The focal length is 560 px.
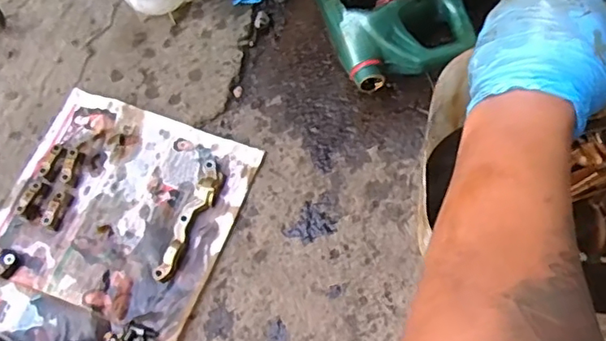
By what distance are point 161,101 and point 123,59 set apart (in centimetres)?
10.4

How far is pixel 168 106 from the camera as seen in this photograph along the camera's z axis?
0.84 metres

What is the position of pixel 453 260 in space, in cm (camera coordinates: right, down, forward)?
(6.2, 3.7, 23.0)

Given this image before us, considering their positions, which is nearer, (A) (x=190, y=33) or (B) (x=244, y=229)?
(B) (x=244, y=229)

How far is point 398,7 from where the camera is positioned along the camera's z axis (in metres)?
0.74

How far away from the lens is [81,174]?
2.640 ft

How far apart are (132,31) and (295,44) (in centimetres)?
25.8

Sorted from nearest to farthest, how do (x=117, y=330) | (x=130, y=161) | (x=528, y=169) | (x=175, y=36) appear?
1. (x=528, y=169)
2. (x=117, y=330)
3. (x=130, y=161)
4. (x=175, y=36)

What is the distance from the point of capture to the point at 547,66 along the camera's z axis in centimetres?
29.5

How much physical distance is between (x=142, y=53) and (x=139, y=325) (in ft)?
1.36

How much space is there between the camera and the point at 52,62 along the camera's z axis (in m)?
0.87

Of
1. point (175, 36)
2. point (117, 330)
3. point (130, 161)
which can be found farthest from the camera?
point (175, 36)

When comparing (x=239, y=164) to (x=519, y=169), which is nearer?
(x=519, y=169)

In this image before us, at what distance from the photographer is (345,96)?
2.747 feet

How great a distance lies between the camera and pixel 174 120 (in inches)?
32.84

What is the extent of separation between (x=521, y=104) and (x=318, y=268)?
48.2cm

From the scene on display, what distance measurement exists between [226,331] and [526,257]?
0.56 m

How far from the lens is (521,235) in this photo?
0.23 m

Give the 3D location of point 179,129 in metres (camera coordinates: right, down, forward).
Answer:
(-0.182, -0.061, 0.831)

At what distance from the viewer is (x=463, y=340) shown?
0.627 ft

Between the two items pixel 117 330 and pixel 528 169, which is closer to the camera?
pixel 528 169

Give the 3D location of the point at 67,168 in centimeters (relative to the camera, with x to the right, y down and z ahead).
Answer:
(-33.6, -0.3, 80.1)

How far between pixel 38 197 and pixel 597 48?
28.46 inches
